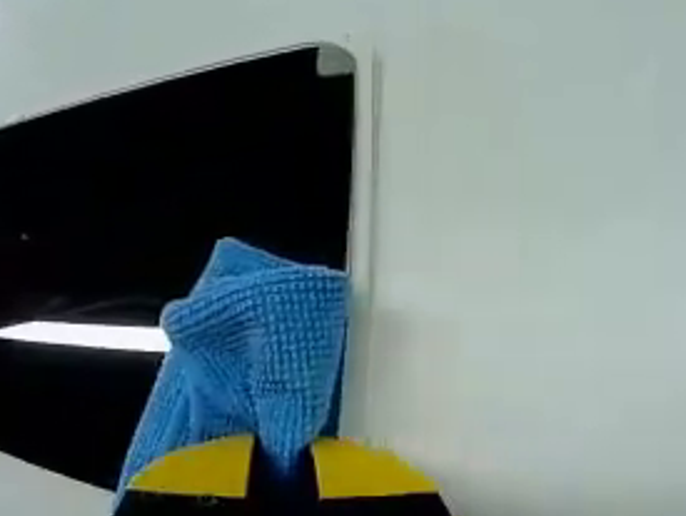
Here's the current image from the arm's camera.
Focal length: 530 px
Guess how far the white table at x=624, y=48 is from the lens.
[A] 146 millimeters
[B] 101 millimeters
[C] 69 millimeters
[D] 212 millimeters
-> A
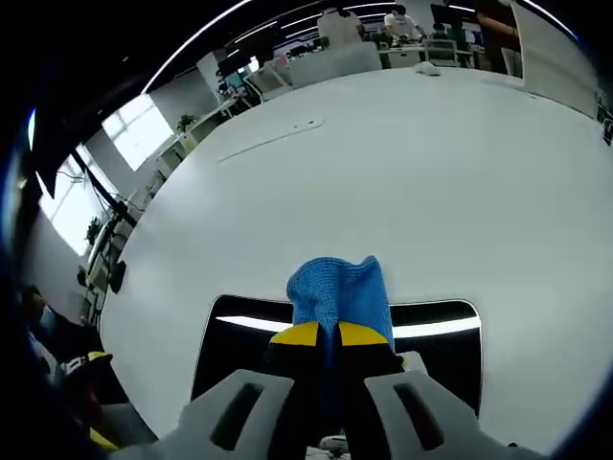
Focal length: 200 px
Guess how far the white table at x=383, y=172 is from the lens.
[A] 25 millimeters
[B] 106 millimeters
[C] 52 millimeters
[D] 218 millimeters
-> D
